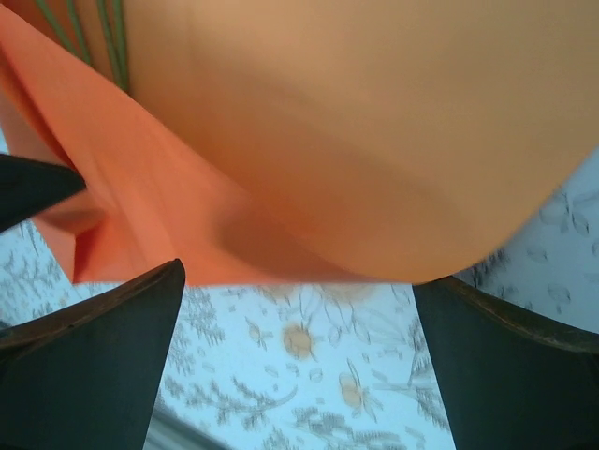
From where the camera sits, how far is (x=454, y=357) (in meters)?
0.110

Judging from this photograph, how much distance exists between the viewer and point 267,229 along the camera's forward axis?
0.170 m

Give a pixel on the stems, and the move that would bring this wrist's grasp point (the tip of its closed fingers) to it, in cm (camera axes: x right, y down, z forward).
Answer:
(108, 38), offset (-11.5, -13.0, 7.0)

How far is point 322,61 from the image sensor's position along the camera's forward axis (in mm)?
152

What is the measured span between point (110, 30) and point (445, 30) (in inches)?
7.61

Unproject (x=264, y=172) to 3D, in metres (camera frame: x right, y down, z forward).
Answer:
(-0.018, -0.025, 0.181)

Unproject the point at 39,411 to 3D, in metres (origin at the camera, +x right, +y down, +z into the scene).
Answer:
(-0.050, 0.036, 0.069)

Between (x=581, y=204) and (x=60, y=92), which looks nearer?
(x=581, y=204)

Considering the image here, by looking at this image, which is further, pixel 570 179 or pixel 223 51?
pixel 223 51

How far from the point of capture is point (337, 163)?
0.521 feet

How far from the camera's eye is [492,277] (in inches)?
5.37

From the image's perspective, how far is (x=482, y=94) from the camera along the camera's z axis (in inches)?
4.89

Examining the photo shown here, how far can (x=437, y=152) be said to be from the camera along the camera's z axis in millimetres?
136

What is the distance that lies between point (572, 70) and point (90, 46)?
256mm

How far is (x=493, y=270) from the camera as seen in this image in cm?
13.6

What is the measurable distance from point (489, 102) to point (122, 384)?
0.143 meters

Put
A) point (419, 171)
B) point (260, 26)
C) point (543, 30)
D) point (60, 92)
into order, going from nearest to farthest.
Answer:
1. point (543, 30)
2. point (419, 171)
3. point (260, 26)
4. point (60, 92)

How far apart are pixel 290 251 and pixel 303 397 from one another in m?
0.090
